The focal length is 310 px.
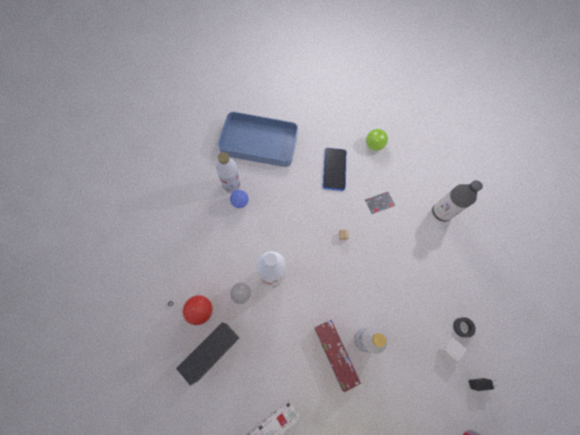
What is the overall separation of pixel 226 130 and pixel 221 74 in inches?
10.20

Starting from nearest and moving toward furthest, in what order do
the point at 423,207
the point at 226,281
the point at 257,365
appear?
the point at 257,365 → the point at 226,281 → the point at 423,207

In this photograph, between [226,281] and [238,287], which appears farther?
[226,281]

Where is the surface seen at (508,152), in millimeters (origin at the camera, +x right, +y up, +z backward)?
(752, 223, -1064)

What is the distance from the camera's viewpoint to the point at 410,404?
776mm

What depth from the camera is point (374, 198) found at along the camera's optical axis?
3.221 feet

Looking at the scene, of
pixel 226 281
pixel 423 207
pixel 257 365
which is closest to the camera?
pixel 257 365

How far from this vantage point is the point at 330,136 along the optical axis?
3.484ft

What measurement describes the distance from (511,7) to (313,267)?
145.0 centimetres

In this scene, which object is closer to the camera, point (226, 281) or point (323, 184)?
point (226, 281)

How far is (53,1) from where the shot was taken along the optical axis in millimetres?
1253

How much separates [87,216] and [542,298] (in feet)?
4.428

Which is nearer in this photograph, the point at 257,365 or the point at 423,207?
the point at 257,365

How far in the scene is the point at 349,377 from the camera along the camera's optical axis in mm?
762

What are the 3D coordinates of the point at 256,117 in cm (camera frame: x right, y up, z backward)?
(-11.4, 33.6, -104.0)

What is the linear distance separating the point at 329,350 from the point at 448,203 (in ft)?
1.720

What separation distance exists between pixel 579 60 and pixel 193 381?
1788 mm

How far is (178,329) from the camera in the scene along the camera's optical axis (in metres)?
0.821

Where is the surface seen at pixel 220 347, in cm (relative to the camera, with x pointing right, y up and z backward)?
(-16.5, -31.0, -73.8)

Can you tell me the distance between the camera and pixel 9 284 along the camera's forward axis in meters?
0.847

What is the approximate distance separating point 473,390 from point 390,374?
0.208m

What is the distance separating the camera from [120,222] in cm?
92.3

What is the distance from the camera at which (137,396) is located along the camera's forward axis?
0.762 meters
